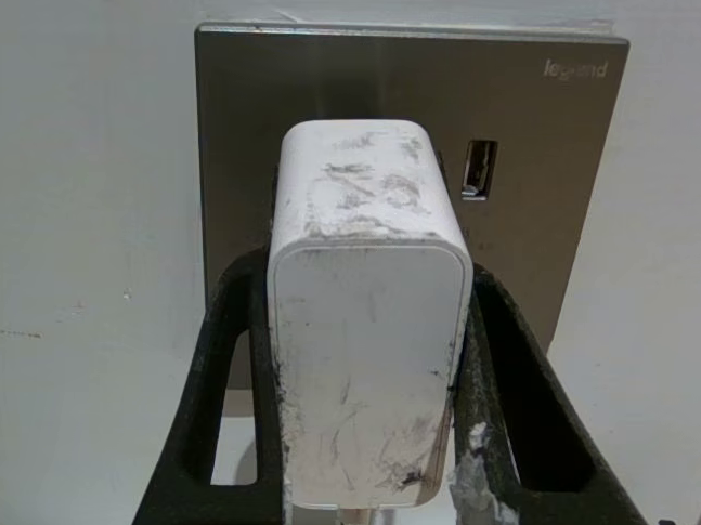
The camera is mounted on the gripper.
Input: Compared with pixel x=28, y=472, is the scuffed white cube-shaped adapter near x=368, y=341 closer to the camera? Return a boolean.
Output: True
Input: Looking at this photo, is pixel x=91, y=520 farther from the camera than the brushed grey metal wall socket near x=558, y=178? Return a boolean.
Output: True
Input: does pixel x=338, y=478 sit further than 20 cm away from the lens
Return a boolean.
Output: False
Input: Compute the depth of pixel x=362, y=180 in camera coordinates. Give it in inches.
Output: I'd say 4.5 in.
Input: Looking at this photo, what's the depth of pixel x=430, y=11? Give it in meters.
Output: About 0.150 m.
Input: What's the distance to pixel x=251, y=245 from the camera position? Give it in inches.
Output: Pixel x=251, y=245 sits about 6.3 in away.
